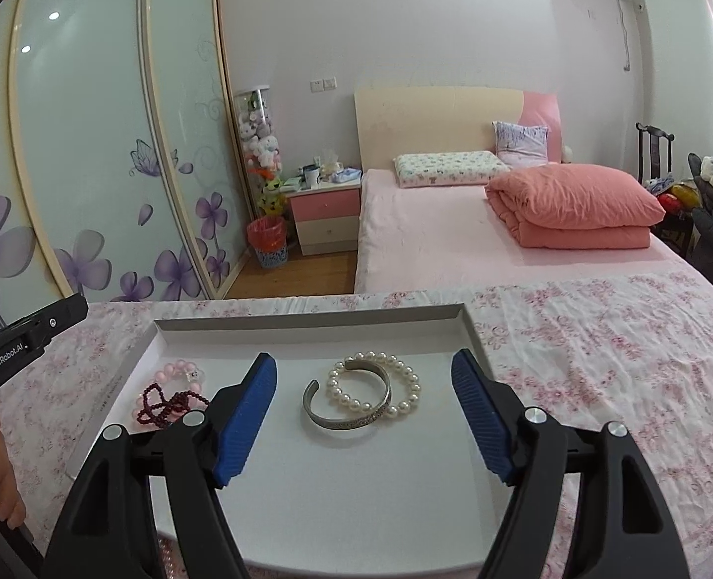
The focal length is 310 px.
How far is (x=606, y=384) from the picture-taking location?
0.185 meters

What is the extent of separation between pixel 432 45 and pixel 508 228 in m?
1.422

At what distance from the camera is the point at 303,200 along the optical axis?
181.3cm

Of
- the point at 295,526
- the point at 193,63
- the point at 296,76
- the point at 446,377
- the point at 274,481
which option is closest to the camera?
the point at 295,526

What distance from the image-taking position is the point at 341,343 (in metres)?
0.271

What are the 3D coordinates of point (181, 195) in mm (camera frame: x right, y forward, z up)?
(-896, 1321, 470)

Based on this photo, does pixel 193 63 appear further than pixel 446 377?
Yes

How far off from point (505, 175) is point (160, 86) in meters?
1.697

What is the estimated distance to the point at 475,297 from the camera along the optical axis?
0.313 m

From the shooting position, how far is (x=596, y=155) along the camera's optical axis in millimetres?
1760

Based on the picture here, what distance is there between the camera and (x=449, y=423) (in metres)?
0.196

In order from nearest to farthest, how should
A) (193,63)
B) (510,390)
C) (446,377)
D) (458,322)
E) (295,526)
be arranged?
1. (510,390)
2. (295,526)
3. (446,377)
4. (458,322)
5. (193,63)

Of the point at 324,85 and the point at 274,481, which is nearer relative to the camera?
the point at 274,481

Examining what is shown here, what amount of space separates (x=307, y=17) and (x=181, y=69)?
2.988 ft

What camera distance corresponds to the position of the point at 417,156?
1.748 metres

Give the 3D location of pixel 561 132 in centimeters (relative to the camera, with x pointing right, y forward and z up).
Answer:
(155.3, 170.7, 117.6)

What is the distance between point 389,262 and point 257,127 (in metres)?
1.391

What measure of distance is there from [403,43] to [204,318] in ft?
6.848

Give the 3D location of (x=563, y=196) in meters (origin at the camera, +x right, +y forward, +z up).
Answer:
(0.702, 0.832, 0.312)

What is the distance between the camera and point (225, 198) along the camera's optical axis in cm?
179.7

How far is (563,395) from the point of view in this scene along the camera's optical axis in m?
0.191

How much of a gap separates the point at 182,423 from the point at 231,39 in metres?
2.419

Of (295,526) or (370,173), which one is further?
(370,173)
